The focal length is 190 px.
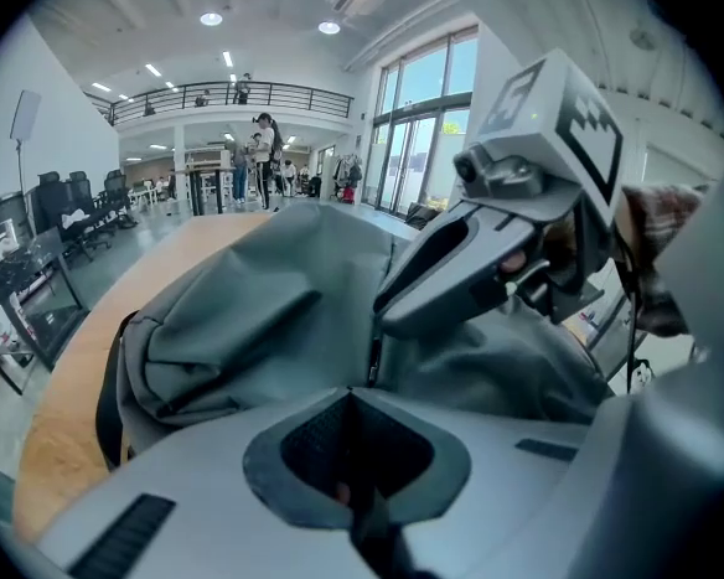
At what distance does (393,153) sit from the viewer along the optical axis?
433.6 cm

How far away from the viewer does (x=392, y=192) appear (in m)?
4.671

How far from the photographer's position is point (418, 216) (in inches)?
128.97

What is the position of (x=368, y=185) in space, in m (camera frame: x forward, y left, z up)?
(5.478, -0.247, 3.276)

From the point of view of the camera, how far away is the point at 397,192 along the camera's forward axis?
447.5cm

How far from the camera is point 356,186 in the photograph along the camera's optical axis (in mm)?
5546

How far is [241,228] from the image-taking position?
53.8 cm

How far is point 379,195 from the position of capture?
16.636ft

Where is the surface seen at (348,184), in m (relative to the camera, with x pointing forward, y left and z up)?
(5.503, 0.375, 3.354)

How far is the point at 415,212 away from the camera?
131.45 inches

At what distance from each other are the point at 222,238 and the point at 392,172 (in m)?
5.193

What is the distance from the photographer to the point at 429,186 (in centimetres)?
364.0

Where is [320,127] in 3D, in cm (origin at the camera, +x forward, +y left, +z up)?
(473.4, 120.6, 511.9)
